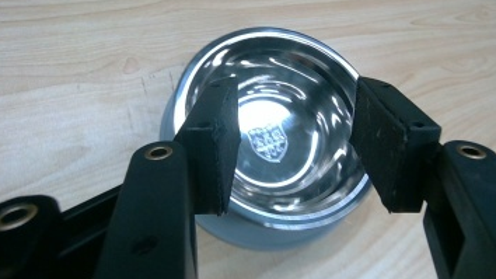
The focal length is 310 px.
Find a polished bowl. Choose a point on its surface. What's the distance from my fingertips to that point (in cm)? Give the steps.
Where the fingertips would meet: at (292, 100), depth ≈ 10.8 cm
Polished bowl: at (300, 180), depth ≈ 22.4 cm
Ahead = object depth − fingertip depth = 22.4 − 10.8 = 11.6 cm
Right of the fingertips ≈ 1.1 cm
Down from the fingertips ≈ 5.4 cm
Total distance = √(ahead² + right² + down²) = √(11.6² + 1.1² + 5.4²) = 12.8 cm
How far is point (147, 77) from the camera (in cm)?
23.3
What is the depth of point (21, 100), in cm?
20.2
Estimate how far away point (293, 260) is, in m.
0.206
